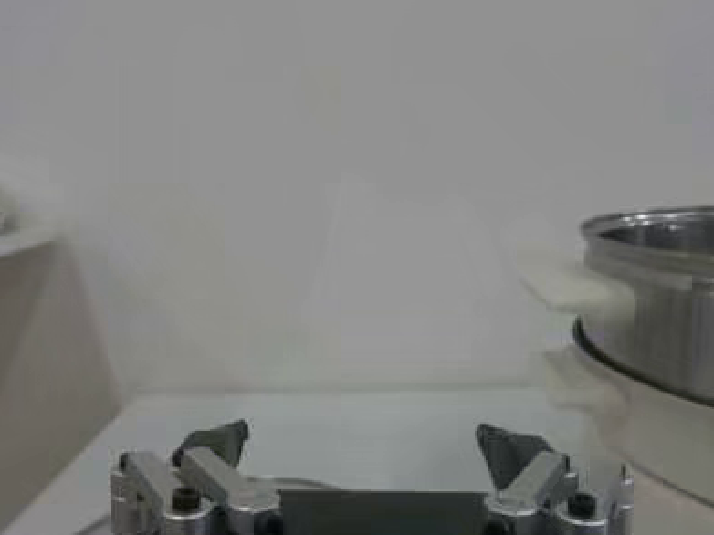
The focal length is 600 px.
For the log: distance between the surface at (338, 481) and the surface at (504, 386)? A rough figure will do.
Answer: Going straight from the surface at (338, 481) to the surface at (504, 386) covers 0.28 m.
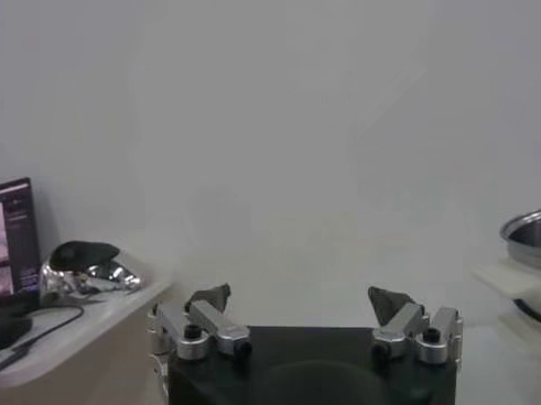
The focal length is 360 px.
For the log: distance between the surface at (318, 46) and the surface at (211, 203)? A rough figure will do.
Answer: Going straight from the surface at (318, 46) to the surface at (211, 203) covers 0.37 m.
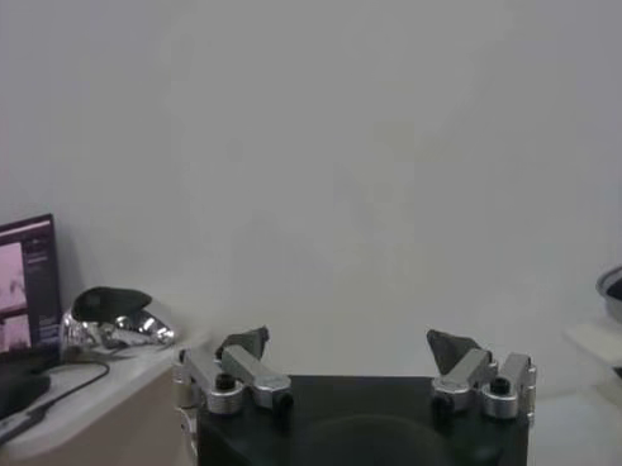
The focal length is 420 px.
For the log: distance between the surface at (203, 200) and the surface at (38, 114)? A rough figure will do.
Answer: Going straight from the surface at (203, 200) to the surface at (38, 114) covers 0.40 m.
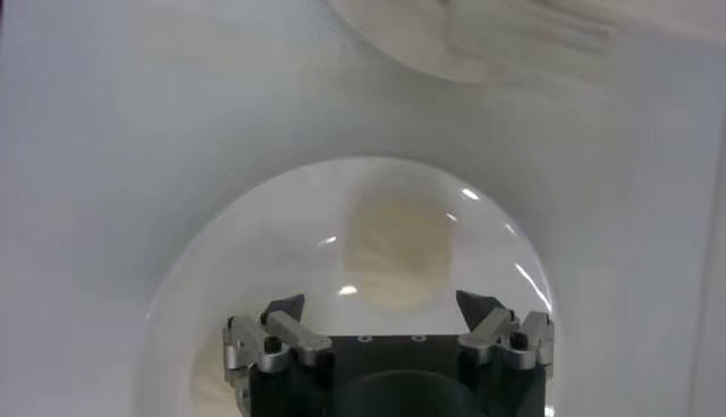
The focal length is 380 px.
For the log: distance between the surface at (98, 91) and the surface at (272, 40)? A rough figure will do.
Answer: Going straight from the surface at (98, 91) to the surface at (272, 40) covers 0.12 m.
